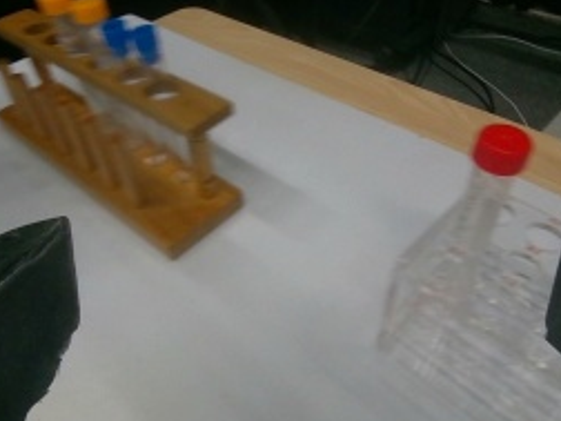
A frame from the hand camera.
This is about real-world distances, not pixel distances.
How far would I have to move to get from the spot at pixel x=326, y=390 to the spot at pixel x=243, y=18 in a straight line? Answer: ~153.6 centimetres
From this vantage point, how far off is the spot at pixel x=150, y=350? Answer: ~26.6 centimetres
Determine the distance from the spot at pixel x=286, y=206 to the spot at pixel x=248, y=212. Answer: ~2.7 centimetres
